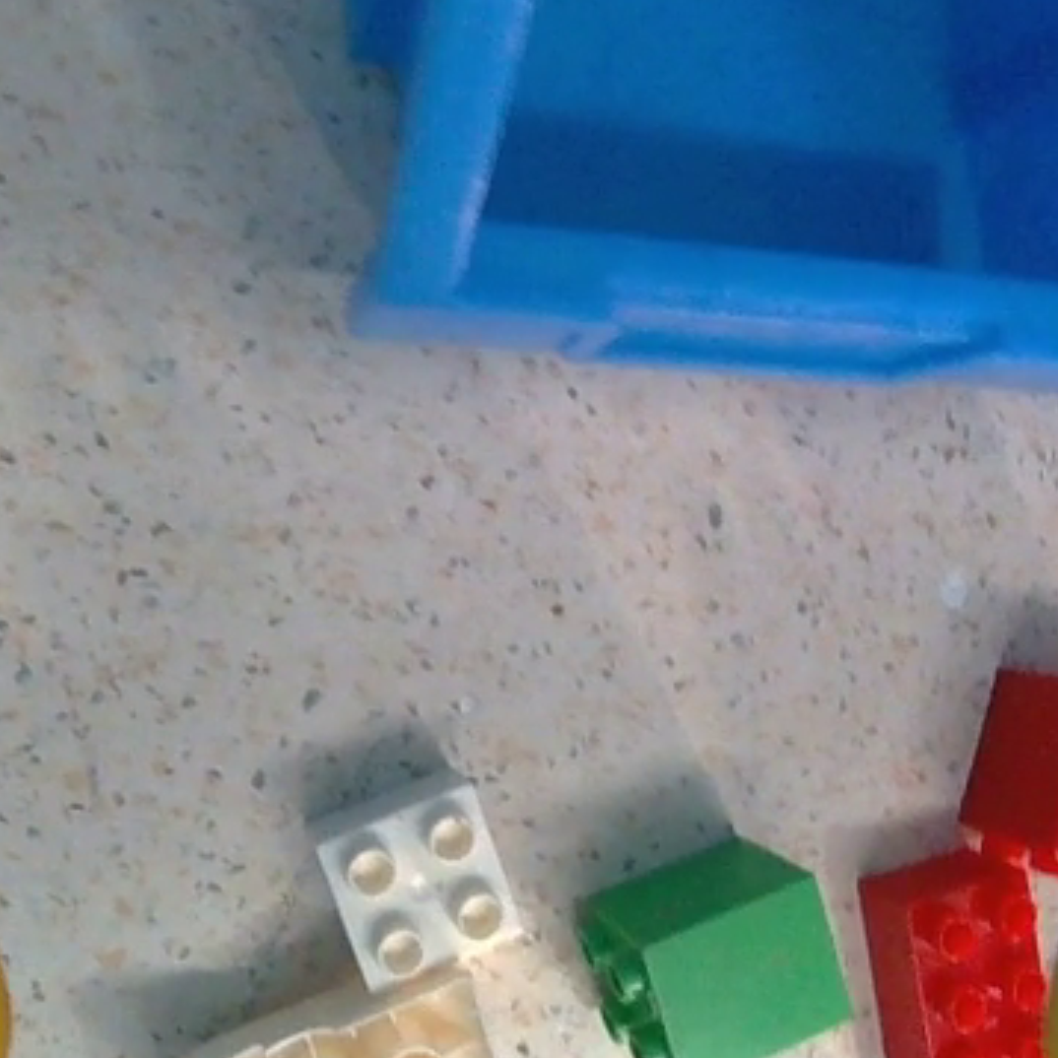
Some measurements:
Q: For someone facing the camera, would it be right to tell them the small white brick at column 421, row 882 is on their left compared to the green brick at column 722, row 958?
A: no
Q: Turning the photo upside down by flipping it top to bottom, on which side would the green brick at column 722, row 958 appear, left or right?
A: right
